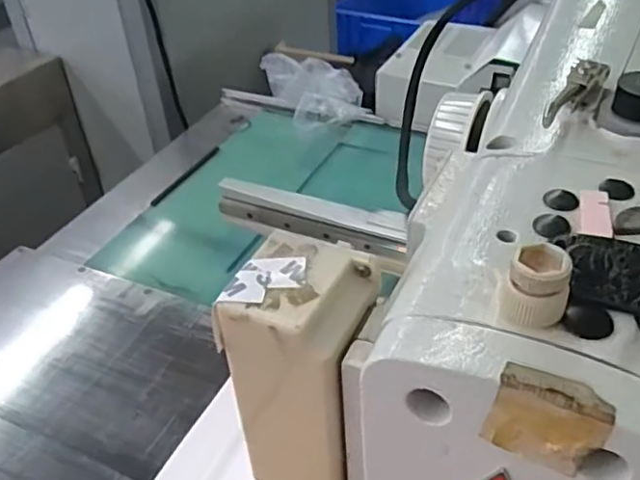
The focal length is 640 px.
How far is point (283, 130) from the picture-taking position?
0.800 m

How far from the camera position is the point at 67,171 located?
3.712 ft

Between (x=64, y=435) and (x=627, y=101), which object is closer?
(x=627, y=101)

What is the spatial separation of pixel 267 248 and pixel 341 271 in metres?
0.030

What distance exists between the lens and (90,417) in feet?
1.583

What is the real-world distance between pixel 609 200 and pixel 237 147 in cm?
60.7

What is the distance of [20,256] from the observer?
628 millimetres

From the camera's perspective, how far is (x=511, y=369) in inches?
6.94

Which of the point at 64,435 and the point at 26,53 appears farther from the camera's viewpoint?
the point at 26,53

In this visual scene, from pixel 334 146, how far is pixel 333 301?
0.571 m

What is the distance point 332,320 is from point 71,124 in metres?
1.017

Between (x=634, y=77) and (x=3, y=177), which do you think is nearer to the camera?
(x=634, y=77)

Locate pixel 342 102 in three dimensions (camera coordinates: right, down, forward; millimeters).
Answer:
(28, -170, 795)

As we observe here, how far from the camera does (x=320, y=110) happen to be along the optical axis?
79.0 centimetres

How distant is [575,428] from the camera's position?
0.557ft

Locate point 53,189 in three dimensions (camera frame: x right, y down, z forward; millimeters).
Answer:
(-457, -87, 1121)

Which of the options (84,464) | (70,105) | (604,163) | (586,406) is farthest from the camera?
(70,105)

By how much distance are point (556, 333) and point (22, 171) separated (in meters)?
1.044

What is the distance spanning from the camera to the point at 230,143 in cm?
79.9

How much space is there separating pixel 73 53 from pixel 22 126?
5.68 inches

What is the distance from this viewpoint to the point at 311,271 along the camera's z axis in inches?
8.94

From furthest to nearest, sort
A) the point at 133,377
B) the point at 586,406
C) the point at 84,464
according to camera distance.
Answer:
the point at 133,377, the point at 84,464, the point at 586,406

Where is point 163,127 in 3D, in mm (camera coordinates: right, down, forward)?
(-261, -188, 1083)
